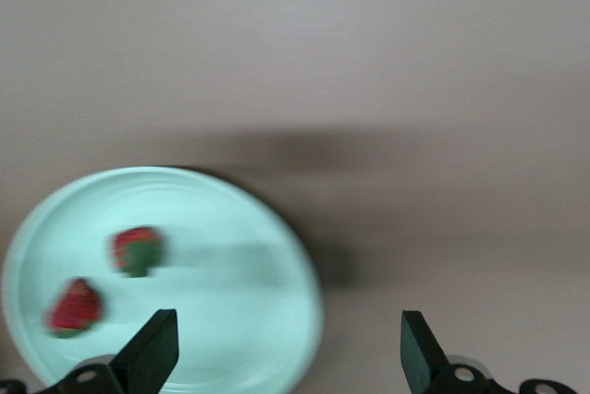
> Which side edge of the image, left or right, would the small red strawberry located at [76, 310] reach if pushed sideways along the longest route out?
Right
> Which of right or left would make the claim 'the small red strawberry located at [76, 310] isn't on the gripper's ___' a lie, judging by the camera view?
Left
